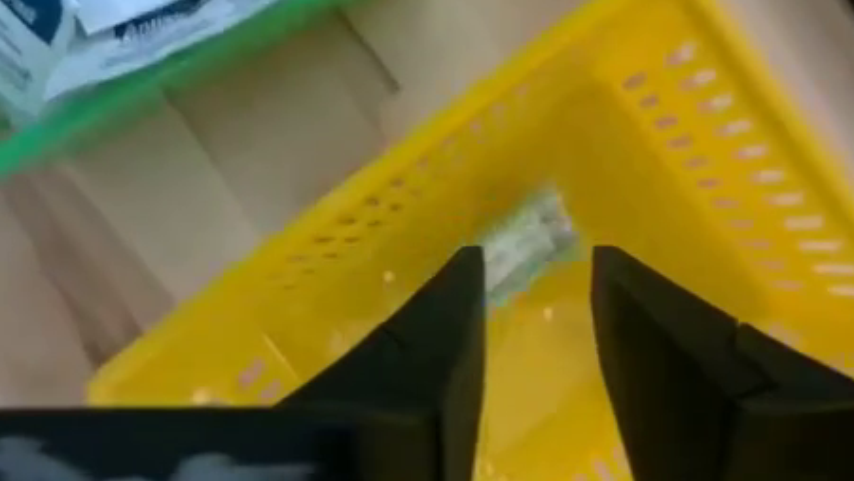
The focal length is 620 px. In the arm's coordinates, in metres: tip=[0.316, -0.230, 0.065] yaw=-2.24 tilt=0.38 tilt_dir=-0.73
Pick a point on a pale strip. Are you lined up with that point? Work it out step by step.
Pale strip: at (527, 247)
Going straight down, the gripper lands at: (527, 250)
Offset right in the picture ≈ 0.000 m
Offset up in the picture ≈ 0.001 m
Picture right, in the arm's axes = (cos(yaw), sin(yaw)) = (cos(-2.24), sin(-2.24)) = (-0.620, -0.784)
Picture up, in the arm's axes = (-sin(yaw), cos(yaw)) = (0.784, -0.620)
Move = offset right × picture right + offset up × picture up = 0.000 × (-0.620, -0.784) + 0.001 × (0.784, -0.620) = (0.001, -0.001) m
New position = tip + move = (0.316, -0.230) + (0.001, -0.001) = (0.317, -0.231) m
Length of the move = √(0.001² + (-0.001)²) = 0.001 m
Lined up (within 0.02 m)? 0.001 < 0.02, so yes
